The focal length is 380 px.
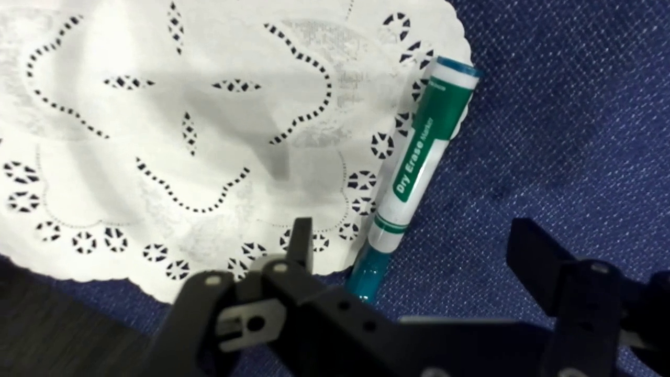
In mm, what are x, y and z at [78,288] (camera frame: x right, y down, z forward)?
(-140, 53, 207)

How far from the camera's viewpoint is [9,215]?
0.185m

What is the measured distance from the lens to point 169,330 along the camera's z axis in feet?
0.297

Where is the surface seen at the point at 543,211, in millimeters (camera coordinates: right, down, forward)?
(110, 12, 207)

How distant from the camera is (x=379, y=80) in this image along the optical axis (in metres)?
0.173

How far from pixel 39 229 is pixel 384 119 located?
0.579ft

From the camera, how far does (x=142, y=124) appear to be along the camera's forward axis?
17.3 centimetres

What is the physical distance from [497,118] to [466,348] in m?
0.129

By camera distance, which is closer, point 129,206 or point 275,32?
point 275,32

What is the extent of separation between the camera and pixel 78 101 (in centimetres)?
16.8

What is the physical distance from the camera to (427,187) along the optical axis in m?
0.197

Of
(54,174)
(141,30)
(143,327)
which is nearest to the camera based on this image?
(141,30)

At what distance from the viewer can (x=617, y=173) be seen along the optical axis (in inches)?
7.84

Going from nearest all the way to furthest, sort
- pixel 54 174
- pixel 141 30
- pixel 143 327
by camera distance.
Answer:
pixel 141 30 < pixel 54 174 < pixel 143 327

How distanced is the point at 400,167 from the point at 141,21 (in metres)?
0.126

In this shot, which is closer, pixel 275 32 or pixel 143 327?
pixel 275 32

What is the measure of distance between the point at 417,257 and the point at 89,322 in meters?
1.314

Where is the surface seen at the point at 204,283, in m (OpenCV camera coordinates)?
(-0.037, 0.026, 0.108)

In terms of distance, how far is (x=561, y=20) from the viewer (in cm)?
16.7

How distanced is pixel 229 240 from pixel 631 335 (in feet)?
0.552

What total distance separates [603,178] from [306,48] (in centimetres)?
16.5

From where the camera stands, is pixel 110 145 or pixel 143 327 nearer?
pixel 110 145

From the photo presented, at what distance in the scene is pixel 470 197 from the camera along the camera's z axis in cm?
20.1
